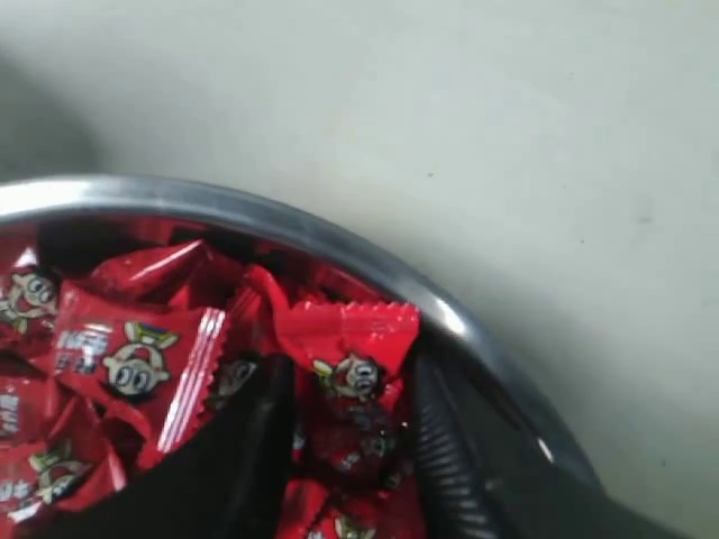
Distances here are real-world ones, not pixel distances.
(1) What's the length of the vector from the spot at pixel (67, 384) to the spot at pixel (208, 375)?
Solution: about 28 mm
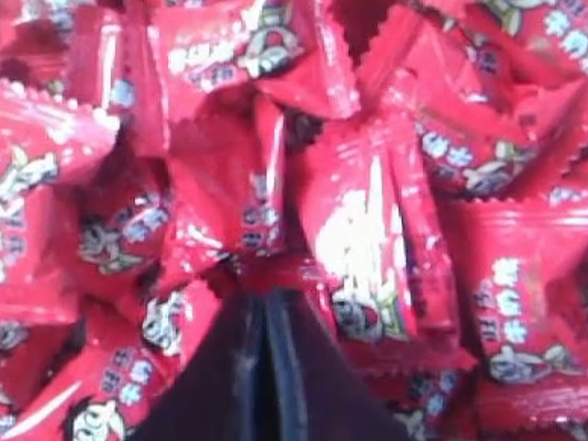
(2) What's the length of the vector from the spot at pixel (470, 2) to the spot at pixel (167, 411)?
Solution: about 73 mm
